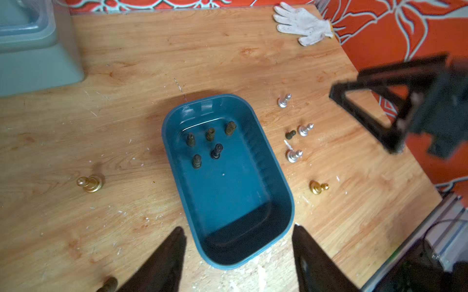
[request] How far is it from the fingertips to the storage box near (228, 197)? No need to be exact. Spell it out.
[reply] Eight inches
